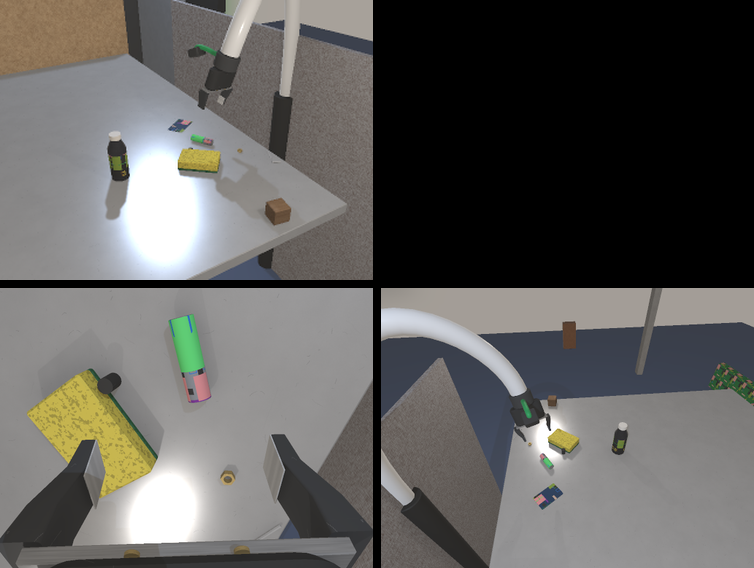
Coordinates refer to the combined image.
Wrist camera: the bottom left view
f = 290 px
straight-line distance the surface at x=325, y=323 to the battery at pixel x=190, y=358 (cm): 10.9
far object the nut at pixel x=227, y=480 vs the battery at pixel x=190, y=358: nut
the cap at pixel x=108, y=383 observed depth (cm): 25.4
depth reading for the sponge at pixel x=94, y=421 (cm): 26.3
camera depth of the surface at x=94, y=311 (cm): 25.2
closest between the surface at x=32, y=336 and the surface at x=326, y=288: surface at x=326, y=288
